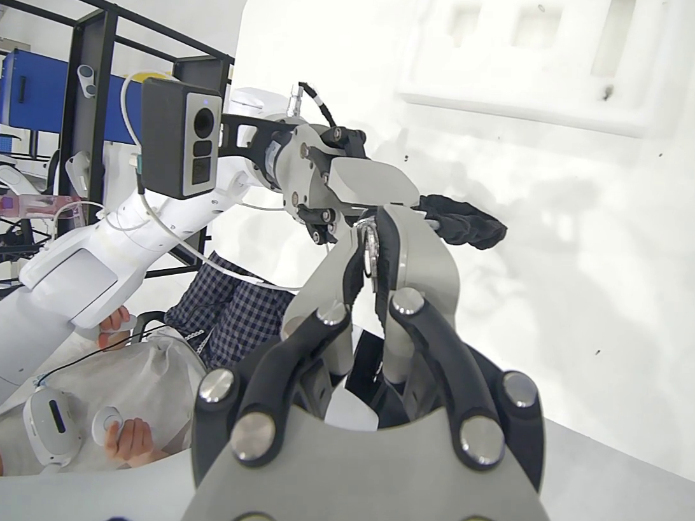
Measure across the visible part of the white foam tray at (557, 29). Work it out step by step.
Physical size ≈ 30.6 cm
Edge pixels: (418, 2), (677, 41)
Size in the image = sqrt((677 - 418)^2 + (41 - 2)^2) = 262 px
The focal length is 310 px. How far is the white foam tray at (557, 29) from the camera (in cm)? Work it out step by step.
Depth = focal length * physical size / size in the image = 310 * 30.6 / 262 = 36.2 cm
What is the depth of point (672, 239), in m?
0.311
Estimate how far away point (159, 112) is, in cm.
17.1
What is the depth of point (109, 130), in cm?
181.3
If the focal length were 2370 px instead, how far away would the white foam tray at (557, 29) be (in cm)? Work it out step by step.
Depth = focal length * physical size / size in the image = 2370 * 30.6 / 262 = 276.8 cm
